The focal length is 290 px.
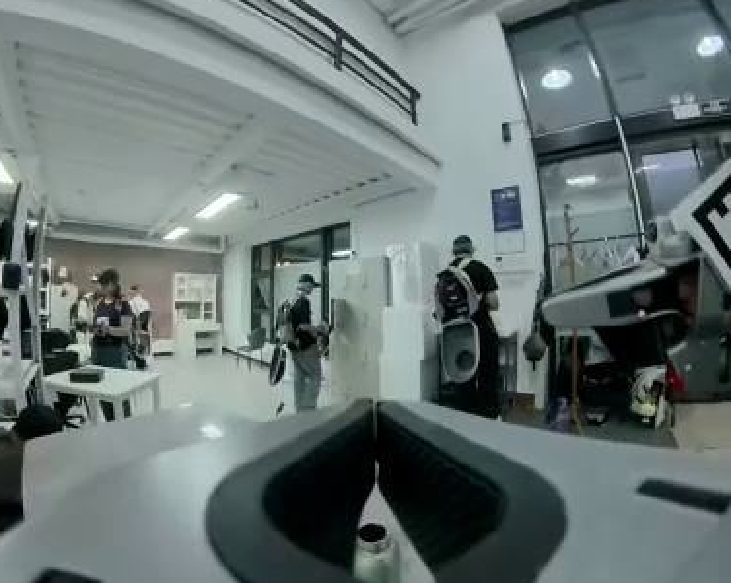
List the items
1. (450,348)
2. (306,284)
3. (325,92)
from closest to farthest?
1. (325,92)
2. (450,348)
3. (306,284)

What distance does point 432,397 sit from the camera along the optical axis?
293.3cm

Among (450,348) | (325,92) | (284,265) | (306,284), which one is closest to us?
(325,92)

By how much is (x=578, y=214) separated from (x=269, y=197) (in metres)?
4.086

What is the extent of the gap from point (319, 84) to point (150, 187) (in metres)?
3.073

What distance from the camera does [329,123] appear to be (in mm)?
1951

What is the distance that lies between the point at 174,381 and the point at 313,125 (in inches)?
175.98

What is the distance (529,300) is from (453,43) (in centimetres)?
336.2

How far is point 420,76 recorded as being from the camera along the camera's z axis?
10.760ft

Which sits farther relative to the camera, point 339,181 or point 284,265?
point 284,265

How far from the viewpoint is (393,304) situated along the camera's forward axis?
3.224 metres

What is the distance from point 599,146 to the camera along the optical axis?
2.292 metres

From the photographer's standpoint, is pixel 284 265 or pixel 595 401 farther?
pixel 284 265

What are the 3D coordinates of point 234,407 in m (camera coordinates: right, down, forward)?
(-1.674, 1.504, 3.520)

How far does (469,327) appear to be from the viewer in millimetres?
2220

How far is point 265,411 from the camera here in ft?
11.284

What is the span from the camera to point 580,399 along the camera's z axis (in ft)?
7.053

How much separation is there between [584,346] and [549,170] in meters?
1.916

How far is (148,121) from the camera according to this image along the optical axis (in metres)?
1.992

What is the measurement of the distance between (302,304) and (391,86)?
269.4 centimetres

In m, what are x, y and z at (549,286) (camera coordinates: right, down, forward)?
(1.738, -0.019, 2.505)

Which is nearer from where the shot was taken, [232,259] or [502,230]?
[502,230]

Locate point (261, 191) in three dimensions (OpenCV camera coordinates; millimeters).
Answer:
(-1516, -1430, 3963)
